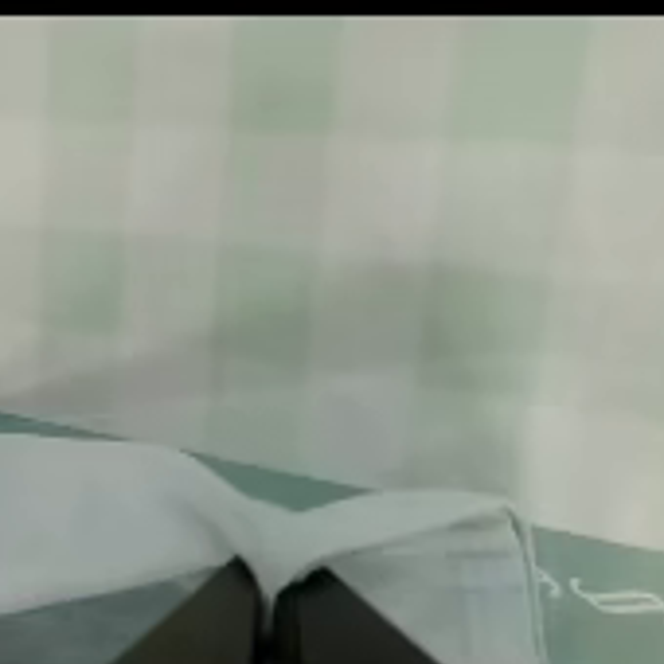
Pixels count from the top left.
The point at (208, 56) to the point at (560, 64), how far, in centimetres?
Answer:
I'd say 11.8 cm.
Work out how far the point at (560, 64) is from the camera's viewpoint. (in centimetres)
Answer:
28.2 cm or so.
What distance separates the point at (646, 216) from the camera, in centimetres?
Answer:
About 27.9 cm from the camera.
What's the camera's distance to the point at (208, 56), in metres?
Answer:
The point at (208, 56) sits about 0.319 m away.
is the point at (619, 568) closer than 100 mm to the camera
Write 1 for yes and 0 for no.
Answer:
0
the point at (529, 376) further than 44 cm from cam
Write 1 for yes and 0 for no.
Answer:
0
